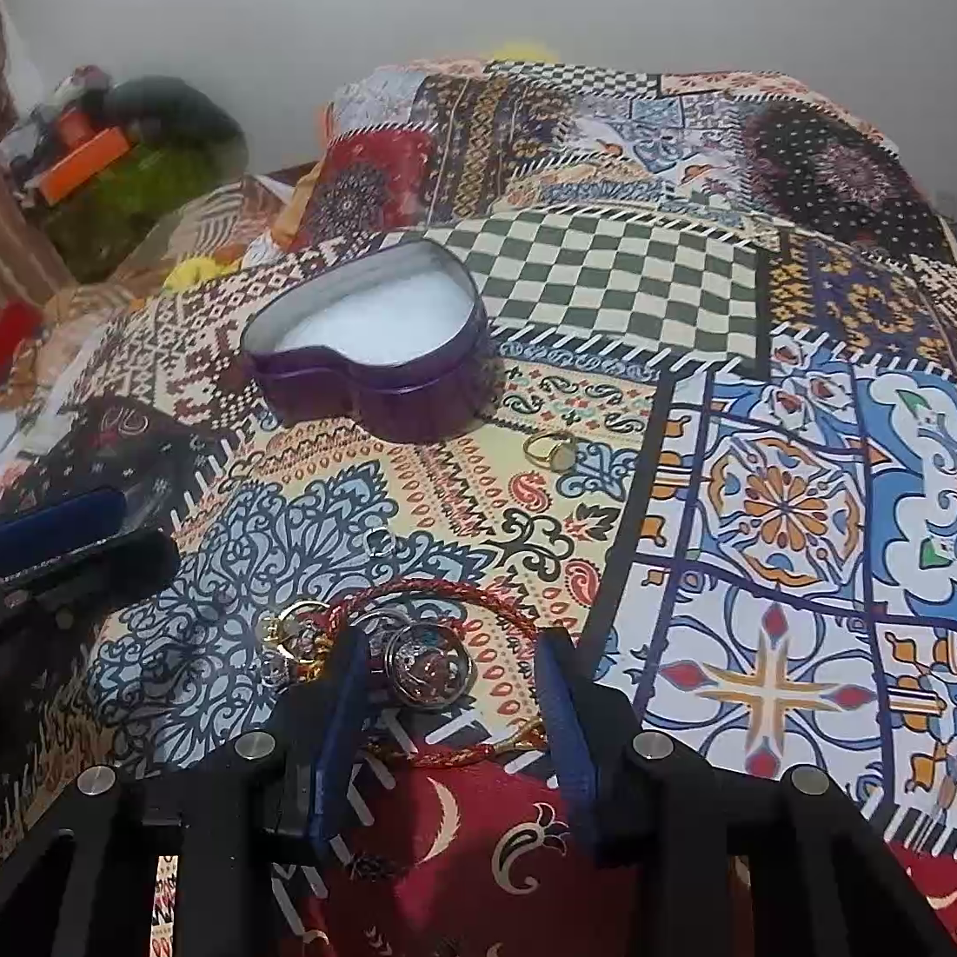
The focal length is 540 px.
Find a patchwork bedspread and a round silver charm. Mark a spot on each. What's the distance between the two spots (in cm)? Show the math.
Patchwork bedspread: at (810, 503), depth ≈ 14.9 cm
Round silver charm: at (427, 659), depth ≈ 13.6 cm
Difference across the image ≈ 13.3 cm
Depth difference = 14.9 - 13.6 = 1.3 cm
Total distance = √(difference across the image² + depth difference²) = √(13.3² + 1.3²) = 13.4 cm
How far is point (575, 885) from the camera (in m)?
0.086
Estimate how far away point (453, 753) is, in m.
0.115
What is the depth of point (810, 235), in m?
0.237
